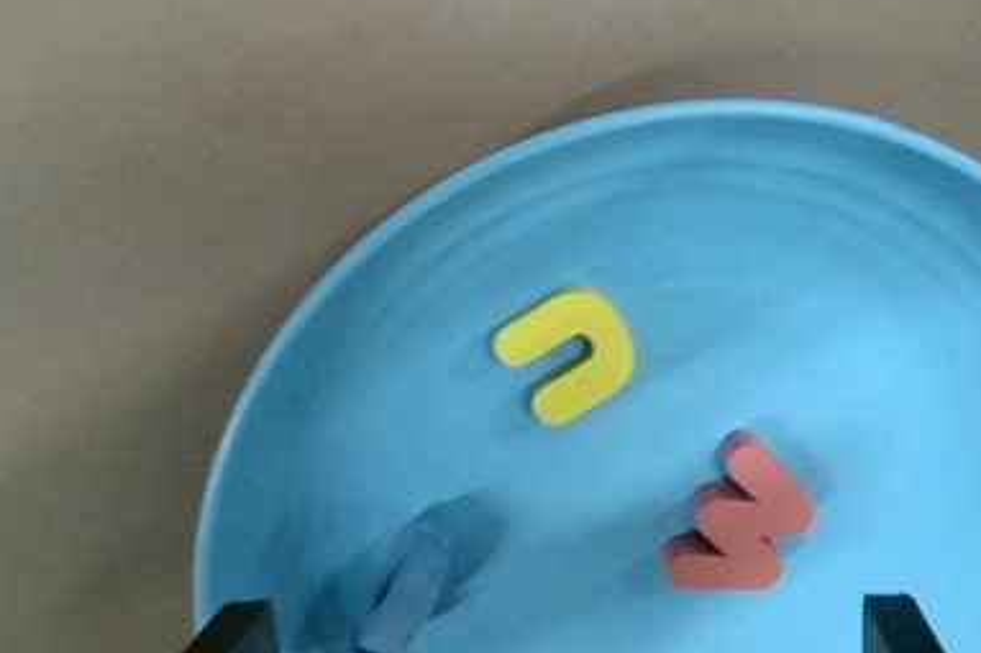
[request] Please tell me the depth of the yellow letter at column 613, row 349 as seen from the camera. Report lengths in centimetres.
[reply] 19.7 centimetres
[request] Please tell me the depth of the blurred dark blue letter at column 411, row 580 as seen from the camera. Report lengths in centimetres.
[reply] 19.4 centimetres
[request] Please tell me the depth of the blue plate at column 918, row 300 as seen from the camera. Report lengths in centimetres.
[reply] 20.6 centimetres
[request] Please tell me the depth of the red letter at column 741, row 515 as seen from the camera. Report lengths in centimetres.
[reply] 21.2 centimetres
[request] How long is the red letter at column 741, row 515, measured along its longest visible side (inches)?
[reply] 1.3 inches
